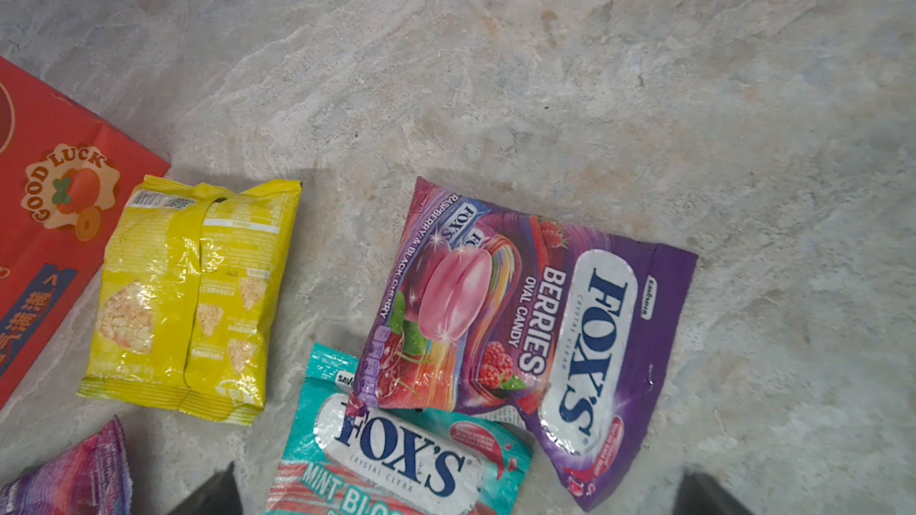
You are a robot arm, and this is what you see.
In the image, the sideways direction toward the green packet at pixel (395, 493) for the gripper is left.
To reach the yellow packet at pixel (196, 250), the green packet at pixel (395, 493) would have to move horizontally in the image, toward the left.
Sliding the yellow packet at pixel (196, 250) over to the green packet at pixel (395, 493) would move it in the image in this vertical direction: down.
